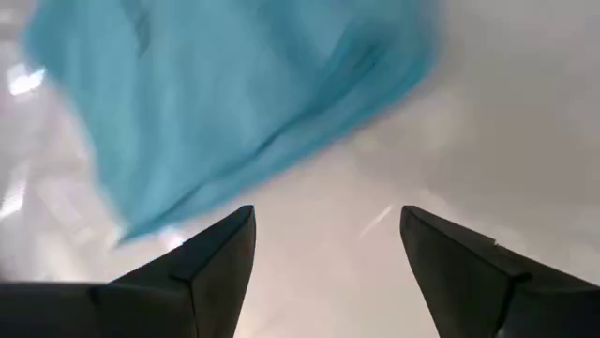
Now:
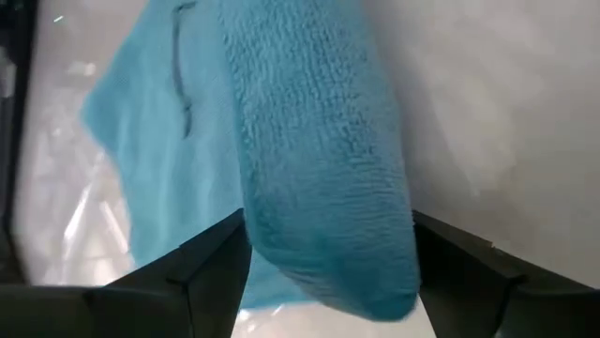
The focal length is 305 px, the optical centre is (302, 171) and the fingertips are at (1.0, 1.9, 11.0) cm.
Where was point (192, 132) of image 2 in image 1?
[151, 44]
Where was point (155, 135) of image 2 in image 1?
[108, 57]
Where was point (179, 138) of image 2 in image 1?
[135, 56]
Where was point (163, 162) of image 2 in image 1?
[119, 83]
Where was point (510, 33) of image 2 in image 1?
out of view
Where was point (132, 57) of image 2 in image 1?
out of view
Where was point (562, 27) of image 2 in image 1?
out of view
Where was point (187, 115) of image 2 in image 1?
[143, 31]
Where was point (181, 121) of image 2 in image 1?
[135, 38]
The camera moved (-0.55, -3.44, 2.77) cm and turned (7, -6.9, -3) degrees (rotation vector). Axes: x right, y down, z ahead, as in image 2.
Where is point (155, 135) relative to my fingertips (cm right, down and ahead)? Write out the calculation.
Match in image 1: (108, 57)
Lens distortion: small
With the camera's turn undone = (108, 57) rotated by (-7, 6.9, 3) degrees = (167, 95)
Disparity in y = 95 - 135 = -40 px
Pixels from centre = 95 - 171 = -76 px
Depth = (focal length · move down - pixels from centre · move ahead) / disparity = (305 · (-3.44) - (-76) · 2.77) / (-40) = (-1049.2 - (-210.52)) / (-40) = -838.68 / (-40) = 21.0 cm
Right of the camera = (x - centre x) · depth / focal length = (155 - 302) · 21.0 / 305 = -10.1 cm
Down from the camera = (y - centre y) · depth / focal length = (135 - 171) · 21.0 / 305 = -2.5 cm
Offset = (right, down, depth) - fingertips = (-10.1, -2.5, 21.0) - (1.0, 1.9, 11.0) = (-11.1, -4.4, 10.0) cm
Would closing now pinch that exact spot? no
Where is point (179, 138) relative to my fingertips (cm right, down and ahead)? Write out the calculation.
Match in image 1: (135, 56)
Lens distortion: small
With the camera's turn undone = (135, 56) rotated by (-7, 6.9, 3) degrees = (190, 95)
Disparity in y = 95 - 138 = -43 px
Pixels from centre = 95 - 171 = -76 px
Depth = (focal length · move down - pixels from centre · move ahead) / disparity = (305 · (-3.44) - (-76) · 2.77) / (-43) = (-1049.2 - (-210.52)) / (-43) = -838.68 / (-43) = 19.5 cm
Right of the camera = (x - centre x) · depth / focal length = (179 - 302) · 19.5 / 305 = -7.9 cm
Down from the camera = (y - centre y) · depth / focal length = (138 - 171) · 19.5 / 305 = -2.1 cm
Offset = (right, down, depth) - fingertips = (-7.9, -2.1, 19.5) - (1.0, 1.9, 11.0) = (-8.9, -4.0, 8.5) cm
Would closing now pinch that exact spot? no
